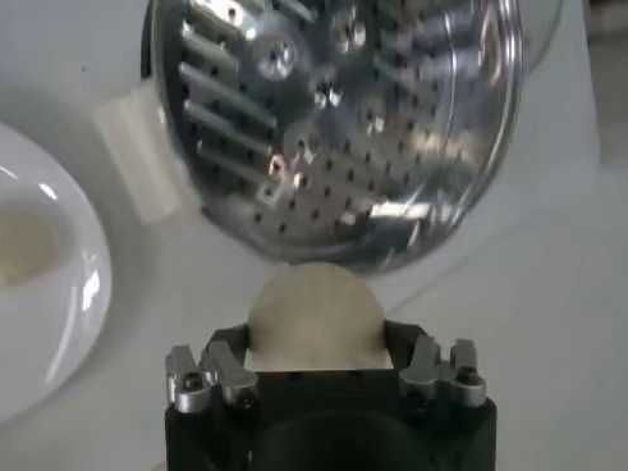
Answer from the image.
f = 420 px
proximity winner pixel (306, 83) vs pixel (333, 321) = Pixel (333, 321)
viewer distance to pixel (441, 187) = 0.376 meters
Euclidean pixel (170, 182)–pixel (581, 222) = 0.752 meters
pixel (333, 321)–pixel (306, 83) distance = 0.213 meters
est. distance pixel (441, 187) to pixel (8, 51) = 0.418 meters
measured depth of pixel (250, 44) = 0.330 meters
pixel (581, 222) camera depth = 0.760 meters
